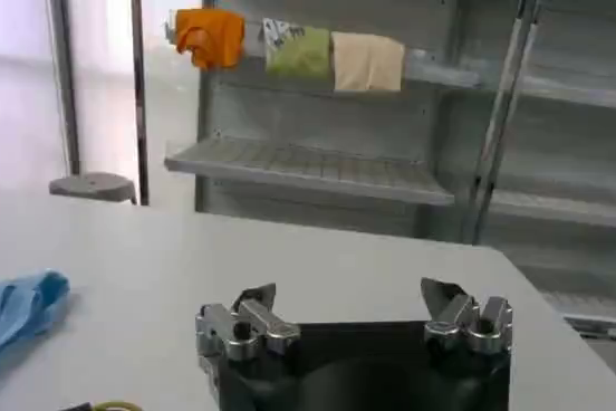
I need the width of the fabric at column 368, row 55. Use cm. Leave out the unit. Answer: 19.0
